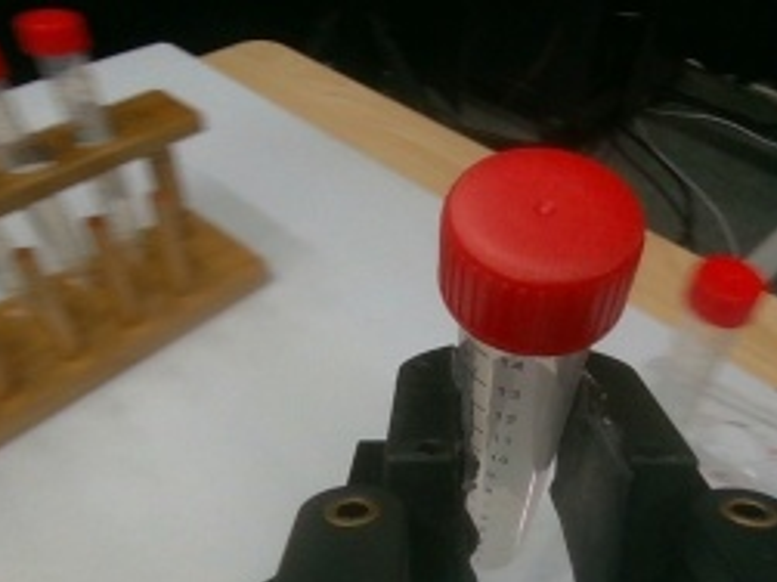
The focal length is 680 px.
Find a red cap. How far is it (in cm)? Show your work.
Location: (543, 224)
Edge pixels: (541, 150), (541, 354)
Apparent span = 354 - 150 = 204 px
Real span ≈ 1.8 cm
Distance = focal length × real span / apparent span = 680 × 1.8 / 204 = 6.0 cm
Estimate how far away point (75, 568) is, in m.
0.252
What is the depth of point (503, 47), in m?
1.441
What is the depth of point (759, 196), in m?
1.603
